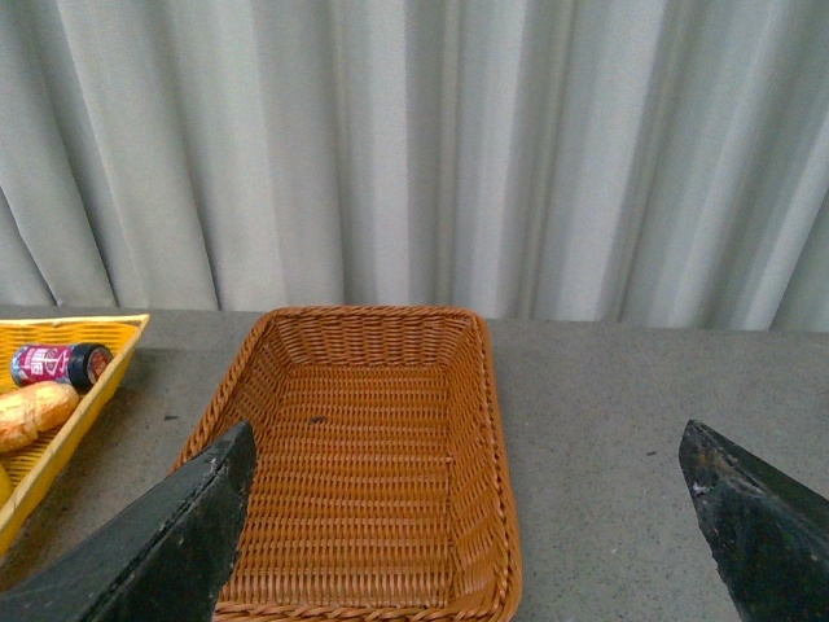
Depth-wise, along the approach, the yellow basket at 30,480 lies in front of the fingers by 0.200 m.
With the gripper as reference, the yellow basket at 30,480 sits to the left.
